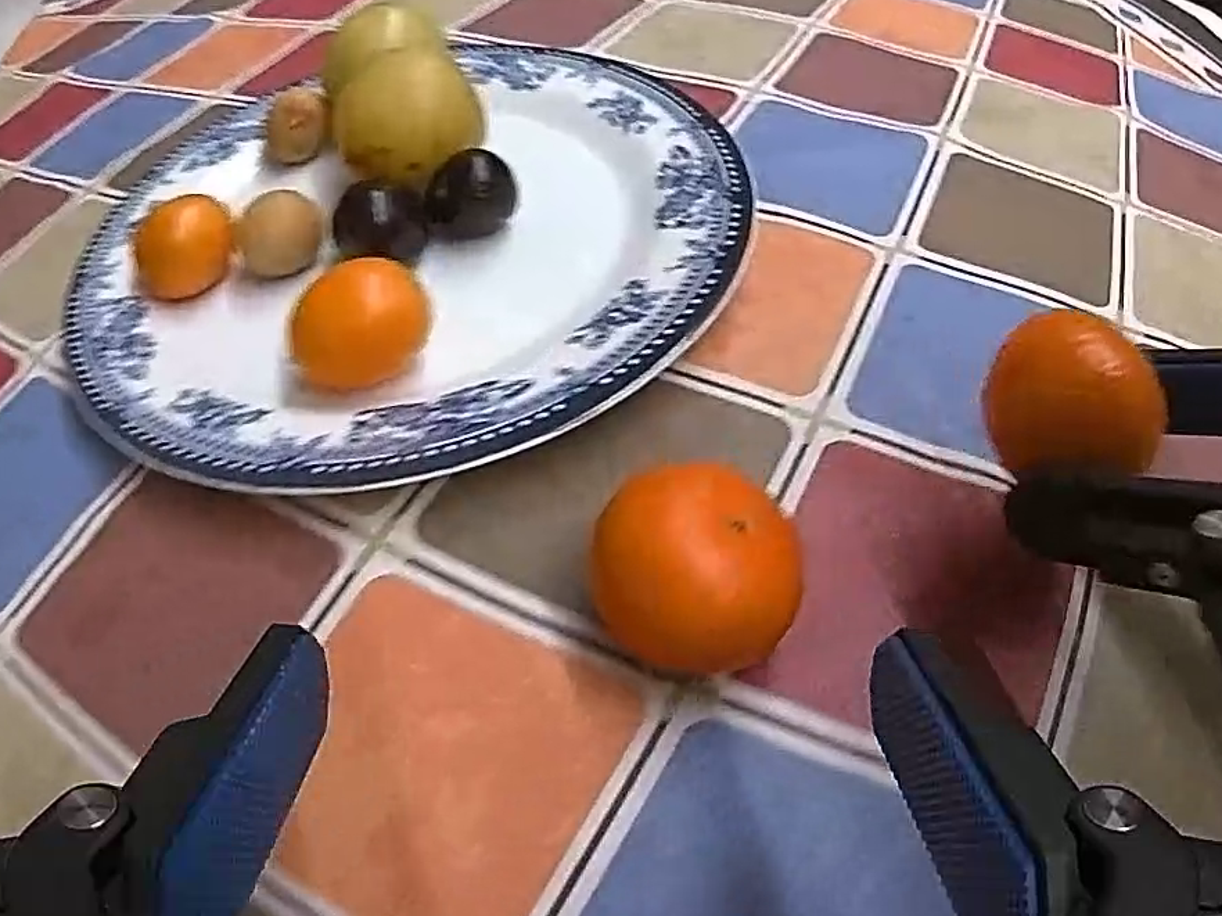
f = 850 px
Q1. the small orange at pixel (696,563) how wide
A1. about 3.8 cm

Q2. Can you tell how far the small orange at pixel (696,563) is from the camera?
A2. about 14.4 cm

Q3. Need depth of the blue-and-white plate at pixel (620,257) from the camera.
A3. about 23.9 cm

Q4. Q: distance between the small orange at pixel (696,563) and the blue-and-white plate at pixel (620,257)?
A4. about 11.8 cm

